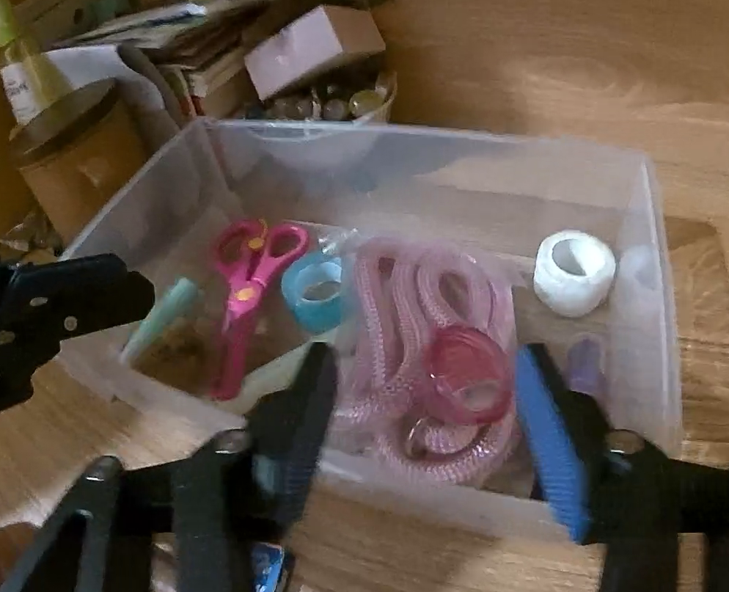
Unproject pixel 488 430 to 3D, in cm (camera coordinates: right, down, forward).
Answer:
(4.1, 4.7, 14.6)

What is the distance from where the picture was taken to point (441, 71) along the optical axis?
297 mm

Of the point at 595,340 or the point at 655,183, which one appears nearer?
the point at 655,183

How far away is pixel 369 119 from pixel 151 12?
17.9 centimetres

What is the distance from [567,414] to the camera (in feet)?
0.27

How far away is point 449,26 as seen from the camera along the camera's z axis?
10.54 inches

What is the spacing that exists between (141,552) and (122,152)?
9.90 inches

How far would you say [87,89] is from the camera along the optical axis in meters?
0.25

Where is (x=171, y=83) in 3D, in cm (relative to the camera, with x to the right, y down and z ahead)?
(-13.4, -13.6, 26.1)

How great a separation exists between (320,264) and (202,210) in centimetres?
10.2

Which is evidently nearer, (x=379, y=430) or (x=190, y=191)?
(x=379, y=430)

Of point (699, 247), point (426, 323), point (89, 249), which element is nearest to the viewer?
point (426, 323)

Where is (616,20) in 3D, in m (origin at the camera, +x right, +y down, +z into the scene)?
(0.156, -0.172, 0.214)

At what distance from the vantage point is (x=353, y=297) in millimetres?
191

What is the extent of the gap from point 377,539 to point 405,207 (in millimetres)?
171

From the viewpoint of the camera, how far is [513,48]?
0.26 m

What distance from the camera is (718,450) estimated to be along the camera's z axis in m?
0.15

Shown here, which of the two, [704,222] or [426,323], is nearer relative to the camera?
[426,323]

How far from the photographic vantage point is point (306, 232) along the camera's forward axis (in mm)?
272

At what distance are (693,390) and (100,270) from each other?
0.26 meters

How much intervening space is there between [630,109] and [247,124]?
25.4 cm

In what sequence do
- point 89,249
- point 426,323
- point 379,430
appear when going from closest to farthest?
point 379,430 < point 426,323 < point 89,249

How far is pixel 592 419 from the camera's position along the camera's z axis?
81 millimetres
